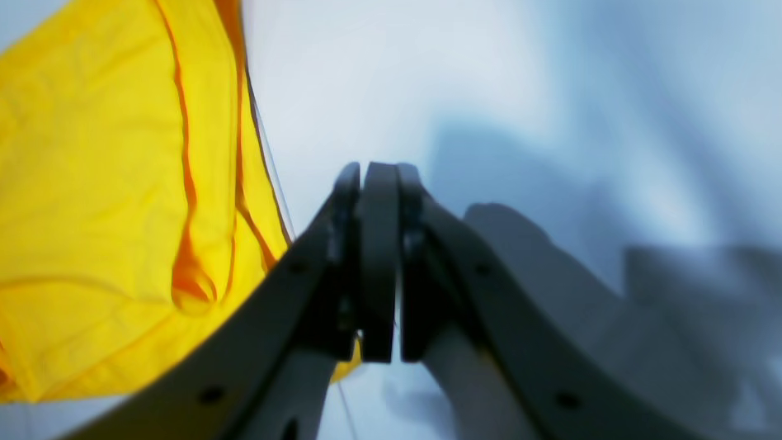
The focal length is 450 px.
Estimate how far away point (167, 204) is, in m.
0.220
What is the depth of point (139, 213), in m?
0.228
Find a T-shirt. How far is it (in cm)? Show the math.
Location: (64, 211)
Edges: (33, 32), (91, 396)
Span in pixels = sqrt((91 - 33)**2 + (396 - 32)**2) = 369 px
True span ~ 20.8 cm
Distance from the camera = focal length * true span / span in pixels = 450 * 20.8 / 369 = 25.4 cm
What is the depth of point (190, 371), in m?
0.062
